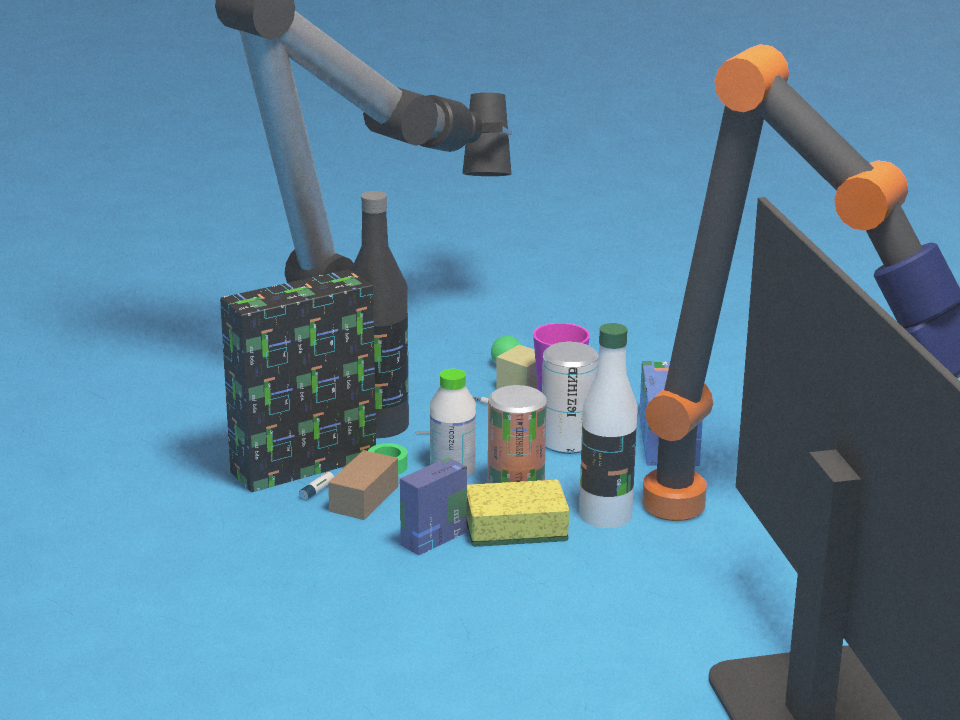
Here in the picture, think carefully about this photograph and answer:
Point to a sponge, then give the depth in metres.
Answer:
(517,513), 1.971 metres

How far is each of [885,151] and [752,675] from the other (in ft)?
5.490

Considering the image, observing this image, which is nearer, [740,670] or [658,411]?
[740,670]

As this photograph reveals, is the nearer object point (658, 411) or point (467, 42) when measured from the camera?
point (658, 411)

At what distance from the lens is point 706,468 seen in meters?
2.148

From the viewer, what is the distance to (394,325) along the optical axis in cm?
215.5

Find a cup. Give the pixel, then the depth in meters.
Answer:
(488,145), 2.371 meters

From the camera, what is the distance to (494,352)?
2.376m

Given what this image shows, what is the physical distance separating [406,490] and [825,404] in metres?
0.518

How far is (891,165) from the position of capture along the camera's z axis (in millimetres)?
1806

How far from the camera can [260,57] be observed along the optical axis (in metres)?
2.059

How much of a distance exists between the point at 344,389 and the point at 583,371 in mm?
282

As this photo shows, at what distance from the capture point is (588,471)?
2.001 metres

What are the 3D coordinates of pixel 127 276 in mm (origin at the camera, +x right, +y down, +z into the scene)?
(-520, -123, 2668)

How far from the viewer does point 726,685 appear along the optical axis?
68.32 inches

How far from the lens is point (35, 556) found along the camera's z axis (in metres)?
1.958

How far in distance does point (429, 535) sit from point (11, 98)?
72.82 inches

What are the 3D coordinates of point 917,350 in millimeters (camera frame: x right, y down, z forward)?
(344, -7, 1424)

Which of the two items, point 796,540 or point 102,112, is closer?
point 796,540
